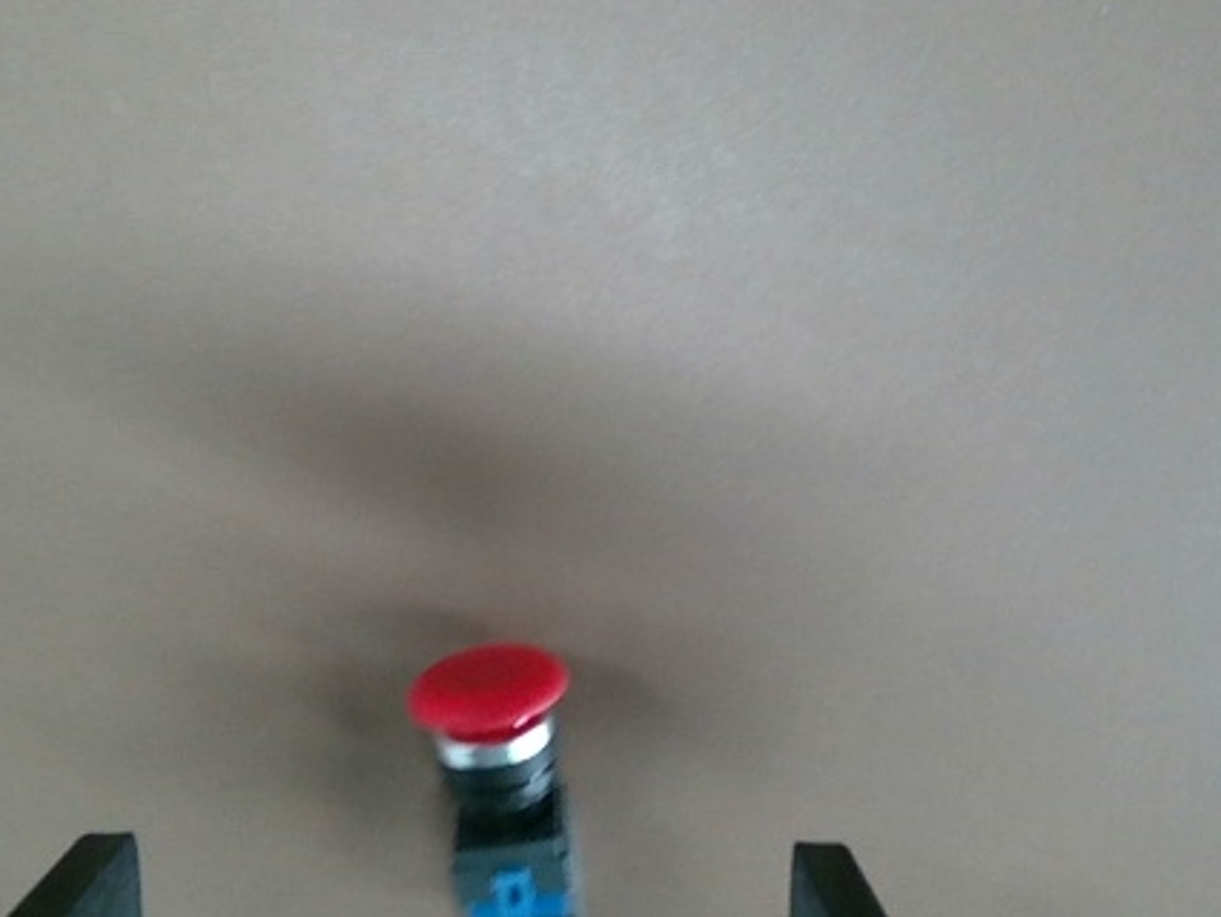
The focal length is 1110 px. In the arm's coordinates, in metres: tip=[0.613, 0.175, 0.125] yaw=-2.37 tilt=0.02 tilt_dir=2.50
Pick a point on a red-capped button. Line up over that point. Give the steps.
Red-capped button: pixel (488, 692)
Where the gripper would land: (500, 634)
Error right in the picture ≈ -0.003 m
Error up in the picture ≈ -0.009 m
Picture right, in the arm's axes = (cos(yaw), sin(yaw)) = (cos(-2.37), sin(-2.37)) = (-0.717, -0.697)
Picture up, in the arm's axes = (-sin(yaw), cos(yaw)) = (0.697, -0.717)
Move = error right · picture right + error up · picture up = -0.003 · (-0.717, -0.697) + (-0.009) · (0.697, -0.717) = (-0.004, 0.009) m
Target = tip + move = (0.613, 0.175) + (-0.004, 0.009) = (0.609, 0.184) m
Distance to move = √((-0.004)² + 0.009²) = 0.010 m
Lined up to begin with (within 0.02 m)? 0.010 < 0.02, so yes
